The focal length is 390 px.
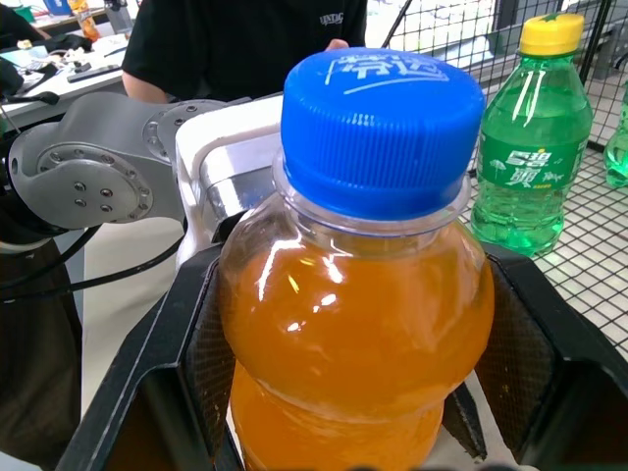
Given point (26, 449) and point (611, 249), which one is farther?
point (26, 449)

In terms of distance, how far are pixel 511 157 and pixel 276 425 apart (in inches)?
8.46

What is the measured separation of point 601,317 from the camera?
237mm

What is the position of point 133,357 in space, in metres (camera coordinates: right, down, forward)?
(-0.027, 0.019, 0.060)

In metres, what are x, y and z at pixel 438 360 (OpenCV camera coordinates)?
(0.022, 0.021, 0.066)

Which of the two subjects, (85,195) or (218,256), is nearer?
(218,256)

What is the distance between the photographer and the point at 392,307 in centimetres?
6.5

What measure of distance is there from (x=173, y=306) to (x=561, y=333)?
0.212 feet

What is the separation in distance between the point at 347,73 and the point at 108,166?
0.543 ft

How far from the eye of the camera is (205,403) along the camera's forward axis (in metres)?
0.07

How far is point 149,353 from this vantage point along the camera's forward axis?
6.0 cm

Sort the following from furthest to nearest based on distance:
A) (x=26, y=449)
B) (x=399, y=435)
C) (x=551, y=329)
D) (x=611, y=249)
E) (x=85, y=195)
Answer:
1. (x=26, y=449)
2. (x=611, y=249)
3. (x=85, y=195)
4. (x=399, y=435)
5. (x=551, y=329)

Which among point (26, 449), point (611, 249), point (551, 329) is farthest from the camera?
point (26, 449)

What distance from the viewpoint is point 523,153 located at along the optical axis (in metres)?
0.23

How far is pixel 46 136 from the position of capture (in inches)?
7.66

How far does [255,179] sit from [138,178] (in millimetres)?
113

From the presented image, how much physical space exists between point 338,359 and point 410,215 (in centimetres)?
2.7

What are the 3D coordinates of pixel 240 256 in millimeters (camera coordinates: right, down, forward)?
(-13, 4, 75)

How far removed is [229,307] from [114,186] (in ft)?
0.51

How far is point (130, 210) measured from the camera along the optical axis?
0.21 metres

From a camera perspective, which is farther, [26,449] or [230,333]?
[26,449]

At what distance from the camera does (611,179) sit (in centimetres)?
33.5

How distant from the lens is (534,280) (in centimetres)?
7.1
